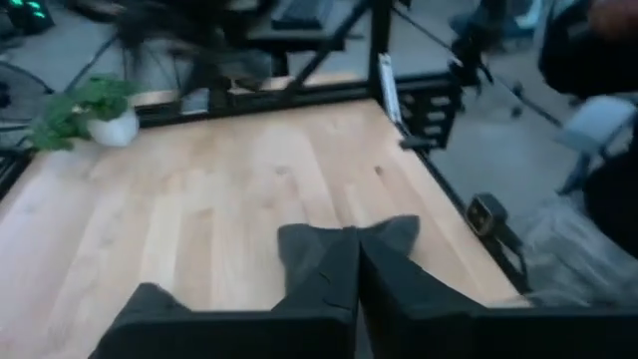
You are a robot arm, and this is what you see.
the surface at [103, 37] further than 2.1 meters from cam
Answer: yes
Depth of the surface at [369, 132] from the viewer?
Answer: I'd estimate 0.68 meters.
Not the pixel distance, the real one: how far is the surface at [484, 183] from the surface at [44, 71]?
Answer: 4.04 meters
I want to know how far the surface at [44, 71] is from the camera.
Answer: Approximately 3.14 meters.
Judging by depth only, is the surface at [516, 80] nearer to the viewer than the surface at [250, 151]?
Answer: no
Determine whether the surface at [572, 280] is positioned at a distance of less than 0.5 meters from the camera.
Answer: no
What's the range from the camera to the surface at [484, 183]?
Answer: Estimated at 1.86 meters.
